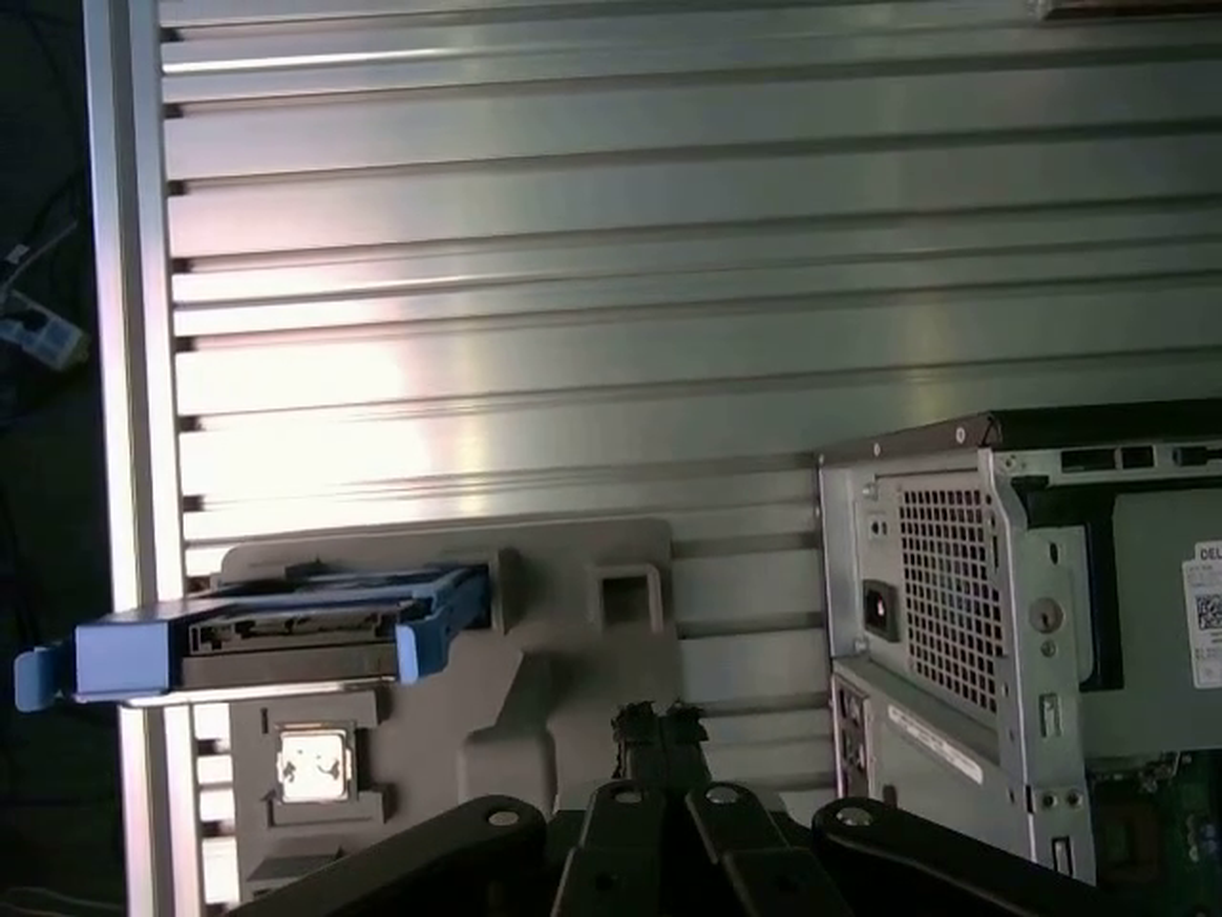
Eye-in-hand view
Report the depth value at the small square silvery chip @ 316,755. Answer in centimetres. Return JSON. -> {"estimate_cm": 34.7}
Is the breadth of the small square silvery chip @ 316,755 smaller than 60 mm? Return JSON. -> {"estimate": true}
